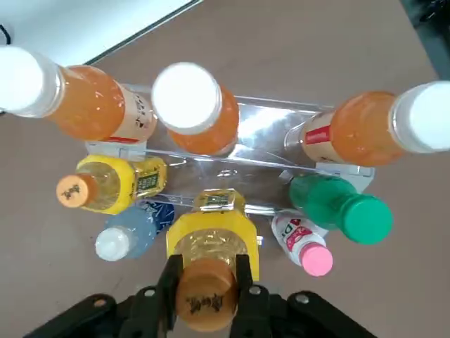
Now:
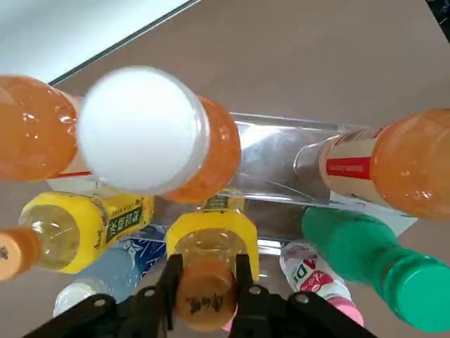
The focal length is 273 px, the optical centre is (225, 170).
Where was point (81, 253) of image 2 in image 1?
[120, 198]
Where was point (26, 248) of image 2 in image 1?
[90, 187]
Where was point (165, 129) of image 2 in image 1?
[200, 97]
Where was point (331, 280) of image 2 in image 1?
[310, 232]
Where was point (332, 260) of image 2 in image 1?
[309, 211]
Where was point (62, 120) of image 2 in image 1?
[114, 97]
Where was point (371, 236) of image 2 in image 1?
[337, 190]
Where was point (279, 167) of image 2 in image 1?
[271, 140]
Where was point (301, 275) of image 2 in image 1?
[287, 231]
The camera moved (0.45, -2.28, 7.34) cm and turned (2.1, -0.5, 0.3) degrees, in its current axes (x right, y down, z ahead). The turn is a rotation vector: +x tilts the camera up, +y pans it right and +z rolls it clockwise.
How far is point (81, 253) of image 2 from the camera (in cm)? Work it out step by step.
Same point in image 1: (120, 198)
Lens distortion: small
Without the rotation = (120, 198) rotated by (-2.1, 0.5, -0.3) degrees = (122, 209)
Parallax in y = 209 - 253 = -44 px
Pixels from centre = 209 - 170 = 39 px
Depth = (focal length * move down - pixels from centre * move ahead) / parallax = (273 * (-2.28) - 39 * 7.34) / (-44) = (-622.44 - 286.26) / (-44) = -908.7 / (-44) = 20.7 cm
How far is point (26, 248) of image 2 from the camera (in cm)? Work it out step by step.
Same point in image 1: (90, 187)
Lens distortion: small
Without the rotation = (90, 187) rotated by (-2.1, 0.5, -0.3) degrees = (93, 198)
Parallax in x = 93 - 26 = 67 px
Pixels from centre = 93 - 225 = -132 px
Depth = (focal length * move right - pixels from centre * move ahead) / parallax = (273 * 0.45 - (-132) * 7.34) / 67 = (122.85 - (-968.88)) / 67 = 1091.73 / 67 = 16.3 cm
